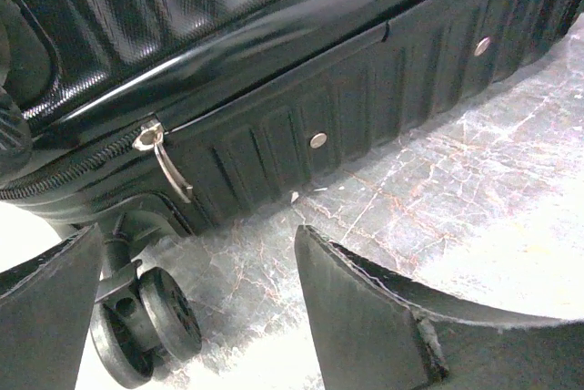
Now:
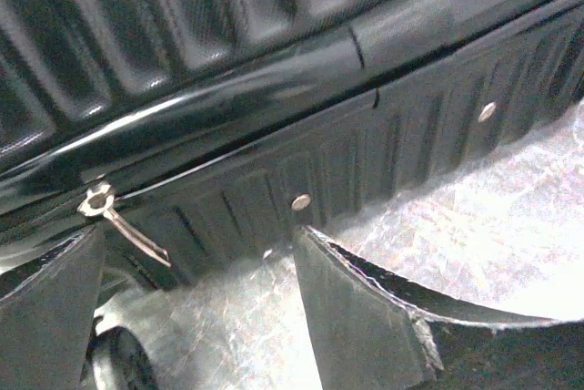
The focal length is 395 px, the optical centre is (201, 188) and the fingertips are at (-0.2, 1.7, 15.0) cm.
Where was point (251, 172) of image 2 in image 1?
[275, 109]
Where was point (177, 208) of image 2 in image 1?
[211, 146]
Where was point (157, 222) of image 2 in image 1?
[193, 161]
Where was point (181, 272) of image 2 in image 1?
[214, 215]
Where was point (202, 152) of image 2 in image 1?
[235, 89]
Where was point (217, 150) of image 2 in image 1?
[248, 87]
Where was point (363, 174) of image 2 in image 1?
[373, 112]
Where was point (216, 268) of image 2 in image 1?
[246, 212]
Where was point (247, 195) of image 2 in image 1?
[271, 133]
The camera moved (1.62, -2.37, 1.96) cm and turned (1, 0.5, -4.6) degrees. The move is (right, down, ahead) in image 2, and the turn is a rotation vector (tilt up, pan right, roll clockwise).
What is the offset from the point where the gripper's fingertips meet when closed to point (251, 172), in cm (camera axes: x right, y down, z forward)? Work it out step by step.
Same point in image 1: (275, 109)
Lens distortion: small
Without the rotation = (275, 109) rotated by (-1, -0.5, 4.6) degrees = (277, 122)
Parallax in y = 122 - 172 = -50 px
Pixels from centre = 122 - 188 = -66 px
Depth = (focal length * move down - pixels from centre * move ahead) / parallax = (395 * (-2.37) - (-66) * 1.96) / (-50) = (-936.15 - (-129.36)) / (-50) = -806.79 / (-50) = 16.1 cm
Right of the camera = (x - centre x) * depth / focal length = (251 - 201) * 16.1 / 395 = 2.0 cm
Down from the camera = (y - centre y) * depth / focal length = (172 - 188) * 16.1 / 395 = -0.7 cm
Offset = (right, down, depth) - fingertips = (2.0, -0.7, 16.1) - (-0.2, 1.7, 15.0) = (2.2, -2.4, 1.1) cm
Would the fingertips close on that exact spot? no
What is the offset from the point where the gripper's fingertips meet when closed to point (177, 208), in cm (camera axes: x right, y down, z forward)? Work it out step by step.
Same point in image 1: (211, 146)
Lens distortion: small
Without the rotation = (211, 146) rotated by (-1, -0.5, 4.6) degrees = (211, 154)
Parallax in y = 154 - 208 = -54 px
Pixels from centre = 154 - 188 = -34 px
Depth = (focal length * move down - pixels from centre * move ahead) / parallax = (395 * (-2.37) - (-34) * 1.96) / (-54) = (-936.15 - (-66.64)) / (-54) = -869.51 / (-54) = 16.1 cm
Right of the camera = (x - centre x) * depth / focal length = (177 - 201) * 16.1 / 395 = -1.0 cm
Down from the camera = (y - centre y) * depth / focal length = (208 - 188) * 16.1 / 395 = 0.8 cm
Offset = (right, down, depth) - fingertips = (-1.0, 0.8, 16.1) - (-0.2, 1.7, 15.0) = (-0.8, -0.9, 1.1) cm
Would the fingertips close on that exact spot? maybe
